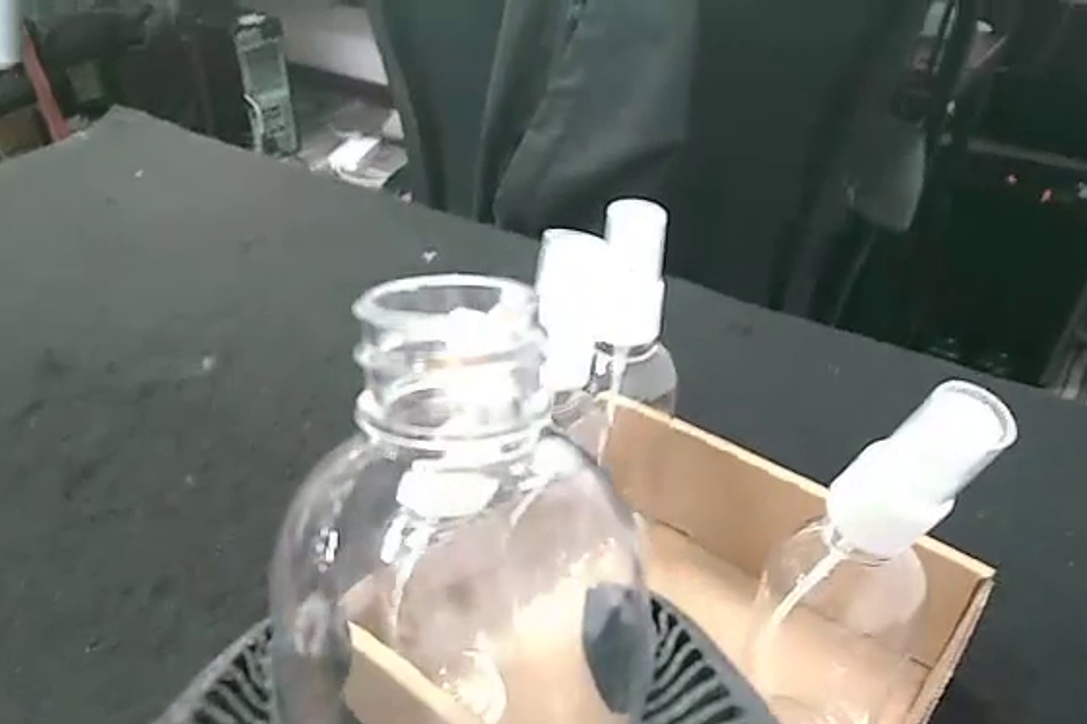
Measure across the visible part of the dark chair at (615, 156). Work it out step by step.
Physical span ≈ 39.7 cm
Edges: (410, 156), (858, 156)
Span in pixels = 858 − 410 = 448 px
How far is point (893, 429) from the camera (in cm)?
38.6
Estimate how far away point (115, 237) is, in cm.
50.0
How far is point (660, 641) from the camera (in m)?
0.11
